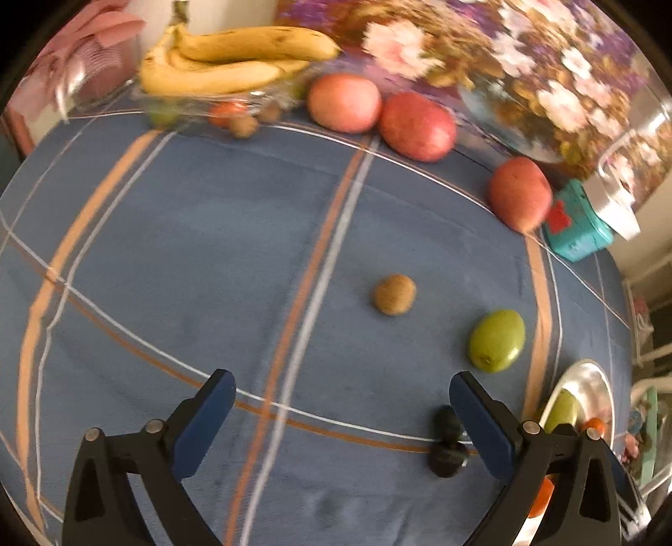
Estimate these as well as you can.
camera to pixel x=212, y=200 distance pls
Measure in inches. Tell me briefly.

Pixel x=212, y=200 is at a depth of 6 in.

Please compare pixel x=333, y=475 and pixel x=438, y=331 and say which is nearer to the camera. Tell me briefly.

In the depth comparison of pixel x=333, y=475 and pixel x=438, y=331, the closer one is pixel x=333, y=475.

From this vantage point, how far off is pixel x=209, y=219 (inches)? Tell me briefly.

The camera sees pixel x=209, y=219 at a depth of 6 in.

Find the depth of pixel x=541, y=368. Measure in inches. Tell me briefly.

The range from the camera to pixel x=541, y=368 is 7 in.

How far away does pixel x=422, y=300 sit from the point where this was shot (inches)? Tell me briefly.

Seen from the camera, pixel x=422, y=300 lies at a depth of 7 in.

